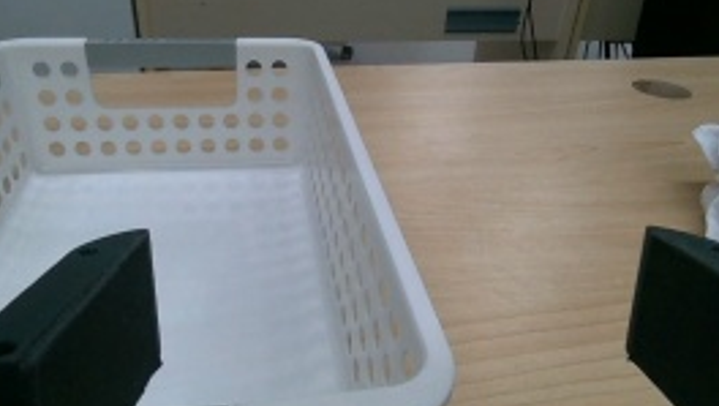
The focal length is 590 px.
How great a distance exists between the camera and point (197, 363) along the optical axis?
0.718ft

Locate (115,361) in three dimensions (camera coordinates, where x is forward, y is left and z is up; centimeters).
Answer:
(7.9, 3.4, -2.2)

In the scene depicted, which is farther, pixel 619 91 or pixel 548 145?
pixel 619 91

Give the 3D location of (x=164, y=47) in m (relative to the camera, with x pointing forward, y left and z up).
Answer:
(0.311, 0.104, 0.082)

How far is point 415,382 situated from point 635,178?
30.9 cm

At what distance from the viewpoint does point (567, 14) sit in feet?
5.580

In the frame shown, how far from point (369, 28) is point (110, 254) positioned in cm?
159.2

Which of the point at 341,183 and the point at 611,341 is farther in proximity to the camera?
the point at 611,341

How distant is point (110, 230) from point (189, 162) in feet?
0.232

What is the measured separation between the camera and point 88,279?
0.076 m

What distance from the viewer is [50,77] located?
0.308 metres

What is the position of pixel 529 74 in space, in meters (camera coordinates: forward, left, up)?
(0.547, -0.153, 0.115)

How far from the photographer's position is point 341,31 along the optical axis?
62.71 inches

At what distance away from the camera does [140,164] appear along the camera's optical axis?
0.339 m

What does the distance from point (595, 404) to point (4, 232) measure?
0.273 meters

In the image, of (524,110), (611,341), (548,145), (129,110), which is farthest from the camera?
(524,110)

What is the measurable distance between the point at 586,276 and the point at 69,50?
28.5cm

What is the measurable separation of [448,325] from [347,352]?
0.183ft

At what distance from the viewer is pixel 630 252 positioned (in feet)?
1.005

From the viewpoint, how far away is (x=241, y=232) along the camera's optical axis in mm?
294

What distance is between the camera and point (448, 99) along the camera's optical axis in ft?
1.565

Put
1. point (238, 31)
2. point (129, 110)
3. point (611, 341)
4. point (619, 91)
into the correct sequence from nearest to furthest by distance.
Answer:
point (611, 341) < point (129, 110) < point (619, 91) < point (238, 31)
